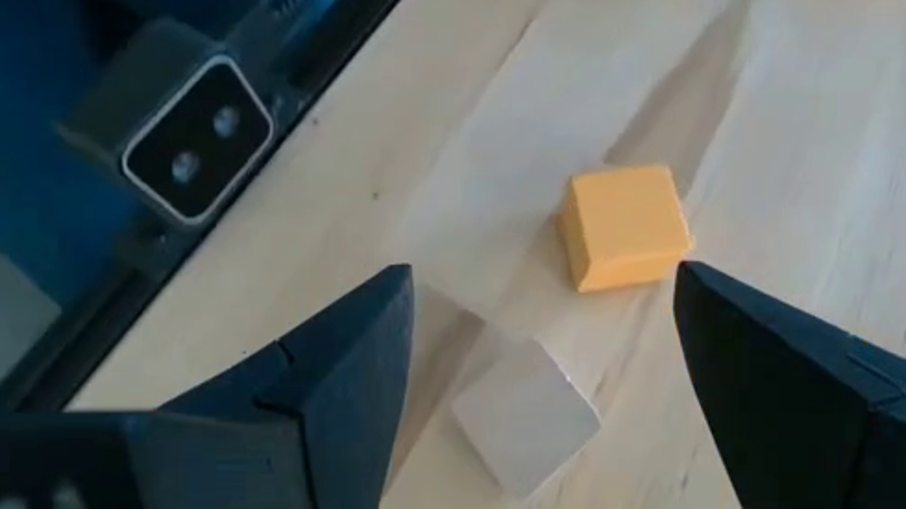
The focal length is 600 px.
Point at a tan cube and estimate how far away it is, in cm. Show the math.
Pixel: (524, 409)
Edges: (486, 373), (563, 465)
Size in the image = sqrt((563 - 486)^2 + (465 - 373)^2) = 120 px
Real size ≈ 2.9 cm
Distance from the camera = focal length * real size / size in the image = 600 * 2.9 / 120 = 14.5 cm
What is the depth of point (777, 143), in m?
0.22
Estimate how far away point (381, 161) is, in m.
0.21
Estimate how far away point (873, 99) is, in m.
0.23
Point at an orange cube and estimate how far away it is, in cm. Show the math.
Pixel: (625, 226)
Edges: (562, 238), (682, 216)
Size in the image = sqrt((682 - 562)^2 + (238 - 216)^2) = 122 px
Real size ≈ 3.7 cm
Distance from the camera = focal length * real size / size in the image = 600 * 3.7 / 122 = 18.2 cm
